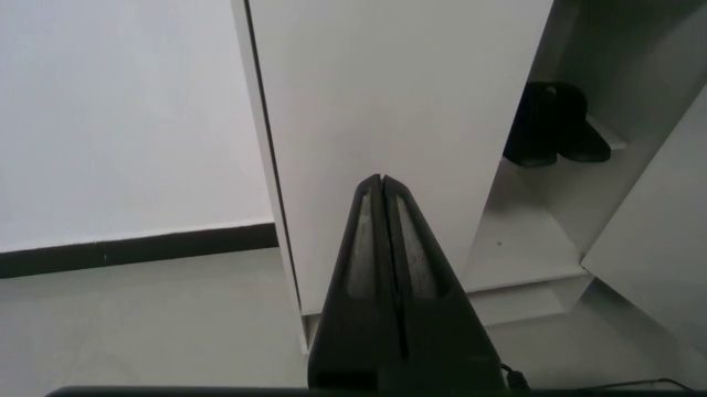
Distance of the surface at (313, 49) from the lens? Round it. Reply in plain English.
Looks like 29 centimeters.
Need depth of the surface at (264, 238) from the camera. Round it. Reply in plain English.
Its depth is about 88 centimeters.
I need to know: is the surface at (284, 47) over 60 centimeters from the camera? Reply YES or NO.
NO
